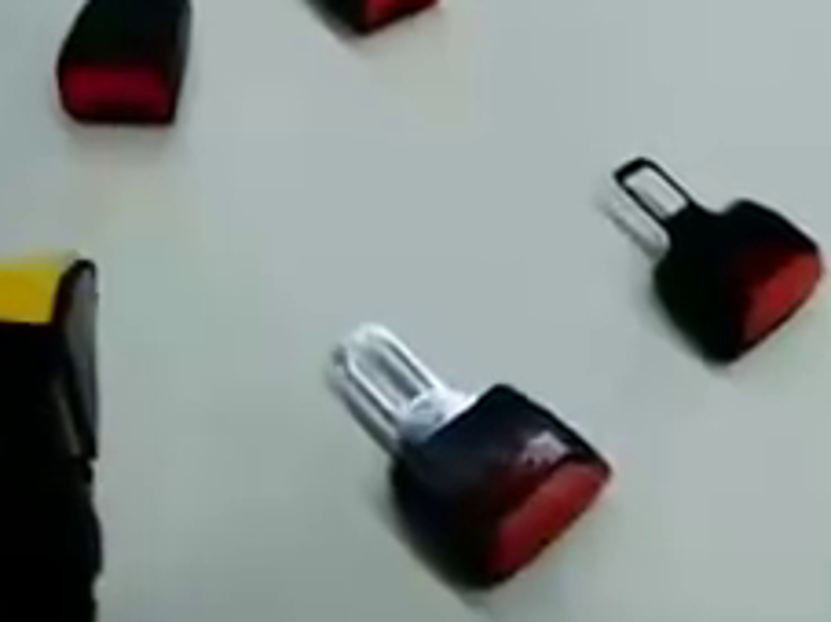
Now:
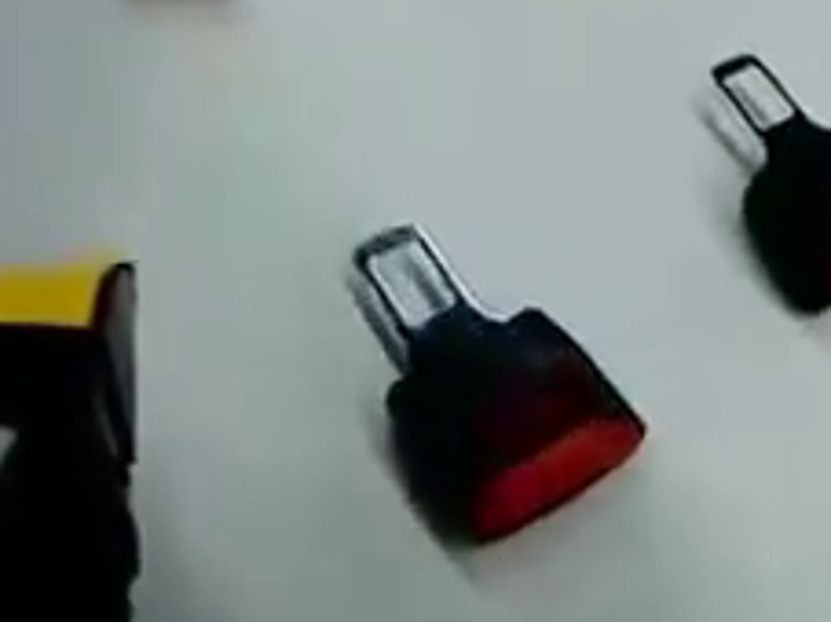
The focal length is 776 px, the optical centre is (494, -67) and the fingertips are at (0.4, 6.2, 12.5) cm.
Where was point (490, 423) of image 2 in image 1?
[482, 483]
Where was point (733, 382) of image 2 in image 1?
[668, 428]
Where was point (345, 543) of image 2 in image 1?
[370, 602]
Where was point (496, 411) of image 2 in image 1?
[485, 472]
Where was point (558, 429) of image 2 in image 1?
[540, 480]
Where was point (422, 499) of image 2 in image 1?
[431, 555]
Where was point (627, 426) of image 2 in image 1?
[597, 470]
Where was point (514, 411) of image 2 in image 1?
[501, 470]
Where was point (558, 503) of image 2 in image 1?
[545, 543]
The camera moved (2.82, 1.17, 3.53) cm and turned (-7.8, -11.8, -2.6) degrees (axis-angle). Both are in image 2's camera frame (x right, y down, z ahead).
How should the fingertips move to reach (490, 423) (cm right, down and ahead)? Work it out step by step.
Match in image 1: (482, 483)
Lens distortion: noticeable, but triangulation still works here
Corrected for the turn = (482, 483) rotated by (7.8, 11.8, 2.6) degrees = (617, 346)
Disparity in x = 617 − 490 = 127 px
Pixels from centre = 617 − 494 = 123 px
Depth = (focal length × move right − pixels from centre × move ahead) / disparity = (776 × 2.82 − 123 × 3.53) / 127 = (2188.32 − 434.19) / 127 = 1754.13 / 127 = 13.8 cm
Right of the camera ≈ -0.1 cm
Down from the camera ≈ 10.2 cm
From the fingertips = (right, down, depth) − fingertips = (-0.1, 10.2, 13.8) − (0.4, 6.2, 12.5) = (-0.5, 4.0, 1.3) cm
Between the fingers? no
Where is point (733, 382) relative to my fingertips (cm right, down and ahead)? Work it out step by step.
Match in image 1: (668, 428)
Lens distortion: too large to triangulate
Depth by eye ≈ 17.7 cm
Right of the camera ≈ 6.4 cm
Down from the camera ≈ 12.1 cm
From the fingertips = (right, down, depth) − fingertips = (6.4, 12.1, 17.7) − (0.4, 6.2, 12.5) = (6.0, 5.9, 5.2) cm
Between the fingers? no
